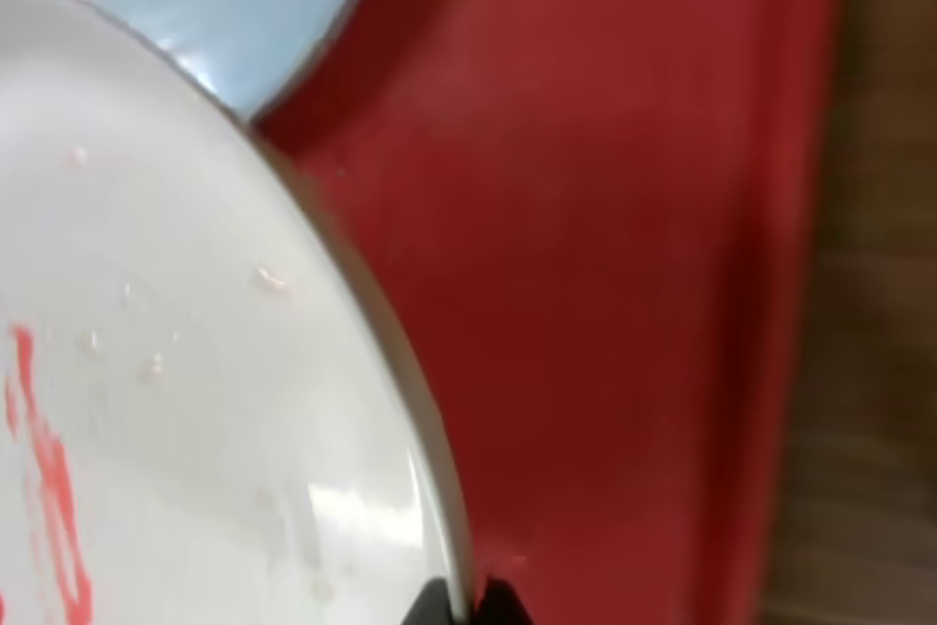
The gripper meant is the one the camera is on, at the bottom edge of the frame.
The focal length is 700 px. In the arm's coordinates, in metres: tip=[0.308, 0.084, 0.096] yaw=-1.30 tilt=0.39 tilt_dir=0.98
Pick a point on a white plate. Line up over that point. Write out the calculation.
White plate: at (74, 302)
Where the gripper would land: (568, 431)
Offset right in the picture: about -0.081 m
Offset up in the picture: about 0.039 m
Picture right, in the arm's axes = (cos(yaw), sin(yaw)) = (cos(-1.30), sin(-1.30)) = (0.267, -0.964)
Picture up, in the arm's axes = (-sin(yaw), cos(yaw)) = (0.964, 0.267)
Move = offset right * picture right + offset up * picture up = -0.081 * (0.267, -0.964) + 0.039 * (0.964, 0.267) = (0.016, 0.088) m
New position = tip + move = (0.308, 0.084) + (0.016, 0.088) = (0.324, 0.172) m
Distance to move = sqrt(0.016^2 + 0.088^2) = 0.089 m
Lined up before moving (within 0.02 m)? 0.089 >= 0.02, so no
